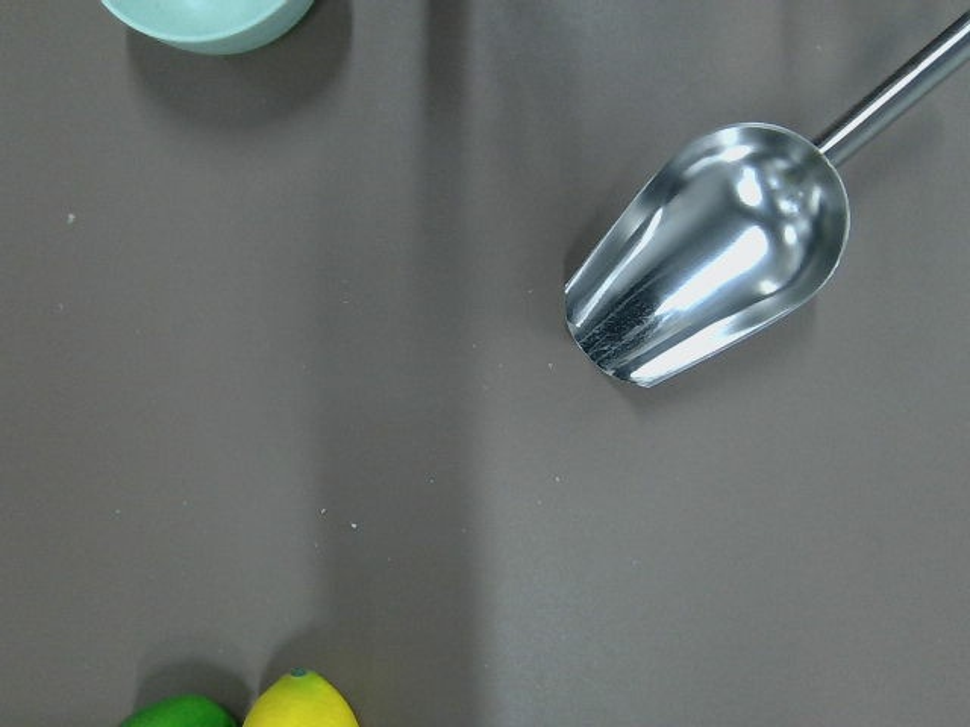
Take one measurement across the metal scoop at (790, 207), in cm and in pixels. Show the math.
True size ≈ 8.5 cm
Opposite edges: (742, 125), (830, 275)
Size in the image = √((830 - 742)² + (275 - 125)²) = 174 px
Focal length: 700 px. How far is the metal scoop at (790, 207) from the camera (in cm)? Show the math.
Distance = focal length × true size / size in the image = 700 × 8.5 / 174 = 34.2 cm
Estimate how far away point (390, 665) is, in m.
0.40
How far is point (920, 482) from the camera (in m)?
0.37
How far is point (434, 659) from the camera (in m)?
0.40
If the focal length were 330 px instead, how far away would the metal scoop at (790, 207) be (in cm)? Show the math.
Distance = focal length × true size / size in the image = 330 × 8.5 / 174 = 16.1 cm
